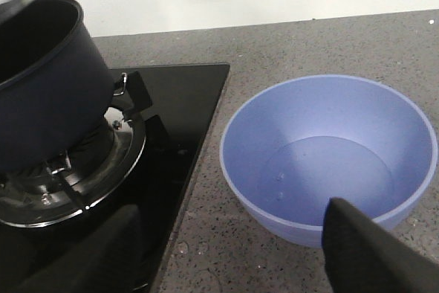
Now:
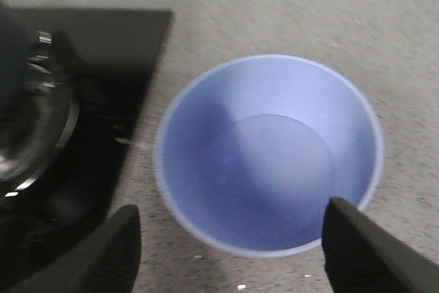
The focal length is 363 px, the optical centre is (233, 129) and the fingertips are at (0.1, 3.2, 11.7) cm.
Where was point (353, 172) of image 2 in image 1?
[410, 180]
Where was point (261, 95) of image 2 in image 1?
[313, 117]
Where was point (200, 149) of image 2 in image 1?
[258, 166]
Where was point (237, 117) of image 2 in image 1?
[291, 138]
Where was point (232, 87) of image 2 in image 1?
[285, 108]
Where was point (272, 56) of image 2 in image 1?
[322, 76]
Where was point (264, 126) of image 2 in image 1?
[318, 147]
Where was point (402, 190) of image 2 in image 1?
out of view
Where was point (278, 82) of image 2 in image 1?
[329, 103]
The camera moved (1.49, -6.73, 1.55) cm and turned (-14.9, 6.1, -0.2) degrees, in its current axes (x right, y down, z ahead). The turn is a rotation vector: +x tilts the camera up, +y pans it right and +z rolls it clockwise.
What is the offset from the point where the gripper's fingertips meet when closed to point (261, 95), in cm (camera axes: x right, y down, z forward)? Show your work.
In image 1: (313, 117)
Lens distortion: small
Corrected for the turn = (313, 117) rotated by (14.9, -6.1, 0.2) degrees = (276, 21)
Parallax in y = 21 - 95 = -74 px
Pixels from centre = 21 - 129 = -108 px
Depth = (focal length × move down - pixels from centre × move ahead) / parallax = (363 × (-6.73) - (-108) × 1.55) / (-74) = (-2442.99 - (-167.4)) / (-74) = -2275.59 / (-74) = 30.8 cm
Right of the camera = (x - centre x) × depth / focal length = (261 - 233) × 30.8 / 363 = 2.4 cm
Down from the camera = (y - centre y) × depth / focal length = (95 - 129) × 30.8 / 363 = -2.9 cm
From the fingertips = (right, down, depth) - fingertips = (2.4, -2.9, 30.8) - (0.1, 3.2, 11.7) = (2.3, -6.1, 19.1) cm
Between the fingers? no
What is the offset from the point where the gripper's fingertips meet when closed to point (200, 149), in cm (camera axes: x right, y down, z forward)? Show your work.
In image 1: (258, 166)
Lens distortion: small
Corrected for the turn = (258, 166) rotated by (14.9, -6.1, 0.2) degrees = (219, 71)
Parallax in y = 71 - 149 = -78 px
Pixels from centre = 71 - 129 = -58 px
Depth = (focal length × move down - pixels from centre × move ahead) / parallax = (363 × (-6.73) - (-58) × 1.55) / (-78) = (-2442.99 - (-89.9)) / (-78) = -2353.09 / (-78) = 30.2 cm
Right of the camera = (x - centre x) × depth / focal length = (200 - 233) × 30.2 / 363 = -2.7 cm
Down from the camera = (y - centre y) × depth / focal length = (149 - 129) × 30.2 / 363 = 1.7 cm
From the fingertips = (right, down, depth) - fingertips = (-2.7, 1.7, 30.2) - (0.1, 3.2, 11.7) = (-2.8, -1.5, 18.5) cm
Between the fingers? no
